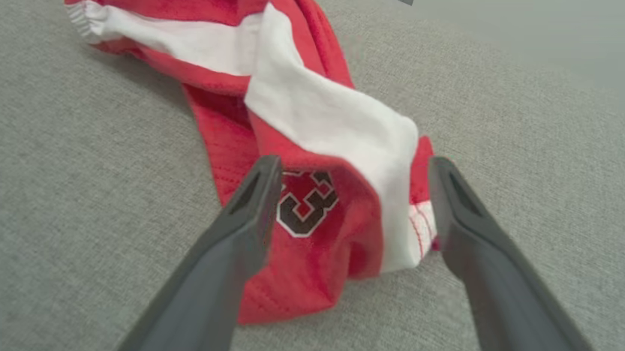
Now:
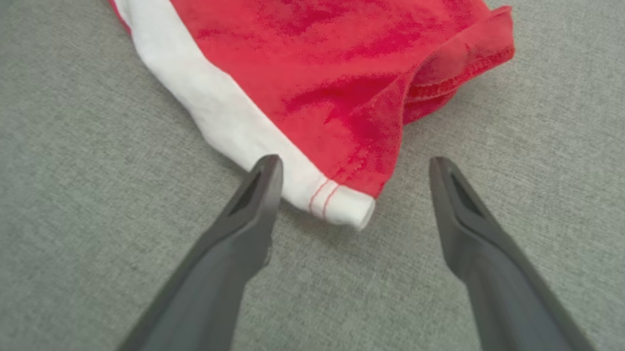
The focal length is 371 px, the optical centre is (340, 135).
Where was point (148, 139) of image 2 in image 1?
[36, 290]
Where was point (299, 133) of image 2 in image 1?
hidden
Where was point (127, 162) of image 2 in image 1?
[8, 320]
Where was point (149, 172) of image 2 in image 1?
[32, 335]
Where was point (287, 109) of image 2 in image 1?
hidden
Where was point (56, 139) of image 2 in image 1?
out of view
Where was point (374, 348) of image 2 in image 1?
out of view
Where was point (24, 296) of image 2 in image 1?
out of view
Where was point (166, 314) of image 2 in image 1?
on the gripper
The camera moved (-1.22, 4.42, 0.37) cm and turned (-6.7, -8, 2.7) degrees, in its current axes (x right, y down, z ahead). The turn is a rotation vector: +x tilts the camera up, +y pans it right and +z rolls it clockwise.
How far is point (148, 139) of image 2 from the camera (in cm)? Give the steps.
Match in image 1: (36, 290)
Lens distortion: too large to triangulate
Depth by eye ≈ 15.0 cm
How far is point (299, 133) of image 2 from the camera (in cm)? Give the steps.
Match in image 1: hidden, so can't triangulate
Depth by eye ≈ 13.3 cm
